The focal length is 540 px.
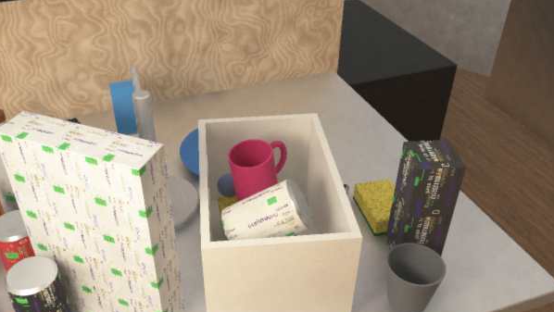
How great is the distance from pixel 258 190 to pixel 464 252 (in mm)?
363

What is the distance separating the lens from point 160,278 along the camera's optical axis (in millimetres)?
668

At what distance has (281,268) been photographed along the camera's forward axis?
0.690 m

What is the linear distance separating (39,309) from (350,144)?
27.27 inches

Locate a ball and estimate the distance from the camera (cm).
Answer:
[226, 185], 87.1 cm

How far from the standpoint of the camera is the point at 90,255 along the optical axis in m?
0.682

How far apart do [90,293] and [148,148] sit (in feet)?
0.889

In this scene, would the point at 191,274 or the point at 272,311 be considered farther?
the point at 191,274

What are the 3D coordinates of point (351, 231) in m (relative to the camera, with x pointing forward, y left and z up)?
(0.683, -0.094, -0.095)

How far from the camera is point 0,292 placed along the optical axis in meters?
0.801

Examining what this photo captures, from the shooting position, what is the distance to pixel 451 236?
925mm

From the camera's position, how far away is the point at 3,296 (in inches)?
31.24

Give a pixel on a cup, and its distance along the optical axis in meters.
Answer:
(413, 270), 0.818 meters

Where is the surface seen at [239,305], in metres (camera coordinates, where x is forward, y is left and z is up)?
(0.721, 0.050, -0.200)

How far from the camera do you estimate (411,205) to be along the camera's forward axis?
0.787 meters

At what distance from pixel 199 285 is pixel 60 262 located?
0.693 ft

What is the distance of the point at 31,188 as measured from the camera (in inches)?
25.50
